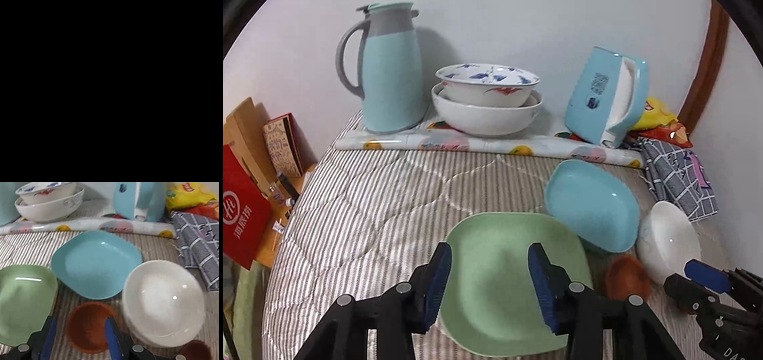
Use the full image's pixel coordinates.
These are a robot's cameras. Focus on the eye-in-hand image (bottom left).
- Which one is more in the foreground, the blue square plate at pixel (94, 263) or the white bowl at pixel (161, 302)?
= white bowl
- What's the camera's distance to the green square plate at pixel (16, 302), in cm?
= 21.3
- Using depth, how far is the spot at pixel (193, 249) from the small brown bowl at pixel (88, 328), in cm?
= 24.9
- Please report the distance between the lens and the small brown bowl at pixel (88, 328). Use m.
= 0.198
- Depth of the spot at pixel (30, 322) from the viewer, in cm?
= 19.4
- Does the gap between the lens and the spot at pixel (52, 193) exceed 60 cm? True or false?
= false
